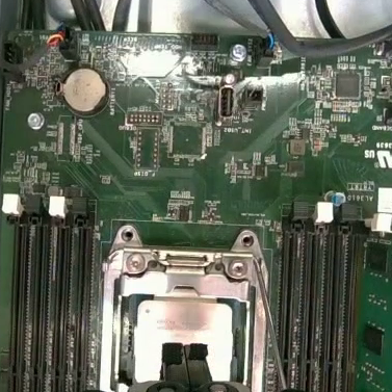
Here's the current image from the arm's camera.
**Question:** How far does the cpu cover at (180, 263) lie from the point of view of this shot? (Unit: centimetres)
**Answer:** 18.7

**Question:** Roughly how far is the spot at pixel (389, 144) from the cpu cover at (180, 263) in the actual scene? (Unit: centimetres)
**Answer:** 11.2

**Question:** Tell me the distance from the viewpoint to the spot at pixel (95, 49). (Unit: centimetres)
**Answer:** 19.3

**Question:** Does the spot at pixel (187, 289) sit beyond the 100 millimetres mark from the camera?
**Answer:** yes

